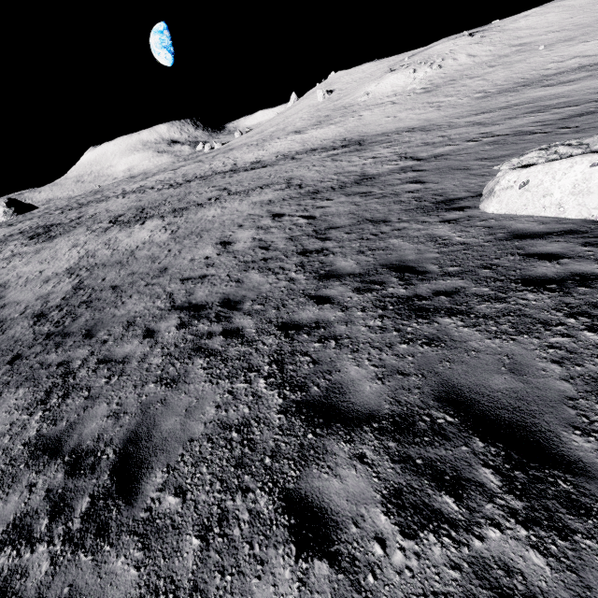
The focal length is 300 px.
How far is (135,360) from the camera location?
6.02m

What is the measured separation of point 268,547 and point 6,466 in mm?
4268

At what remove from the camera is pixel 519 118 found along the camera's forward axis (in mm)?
18719

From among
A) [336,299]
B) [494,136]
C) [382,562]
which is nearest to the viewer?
[382,562]

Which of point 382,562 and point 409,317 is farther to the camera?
point 409,317

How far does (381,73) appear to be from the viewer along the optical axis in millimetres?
53281

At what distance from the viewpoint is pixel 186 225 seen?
17.6 metres

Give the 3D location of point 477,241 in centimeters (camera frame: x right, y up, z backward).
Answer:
(403, 129, -673)

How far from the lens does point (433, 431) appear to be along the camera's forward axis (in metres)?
2.96

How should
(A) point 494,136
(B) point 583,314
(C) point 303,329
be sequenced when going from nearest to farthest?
(B) point 583,314, (C) point 303,329, (A) point 494,136

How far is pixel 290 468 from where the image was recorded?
302 centimetres

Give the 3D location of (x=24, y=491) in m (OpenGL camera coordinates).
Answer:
(-3.40, -2.39, -3.71)

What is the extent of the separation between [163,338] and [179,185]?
3790 centimetres

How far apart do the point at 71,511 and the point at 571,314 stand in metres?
6.43

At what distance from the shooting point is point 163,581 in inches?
96.1

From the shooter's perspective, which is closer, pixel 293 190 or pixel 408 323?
pixel 408 323

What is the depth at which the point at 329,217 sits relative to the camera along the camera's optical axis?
11828mm

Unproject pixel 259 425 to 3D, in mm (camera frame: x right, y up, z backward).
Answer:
(-482, -1537, -3629)

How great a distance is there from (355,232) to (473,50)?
53.8 meters

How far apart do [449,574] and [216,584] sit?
5.67ft

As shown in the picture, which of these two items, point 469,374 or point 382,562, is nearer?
point 382,562

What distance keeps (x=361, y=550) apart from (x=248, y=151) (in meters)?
55.0

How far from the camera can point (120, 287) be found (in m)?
11.2
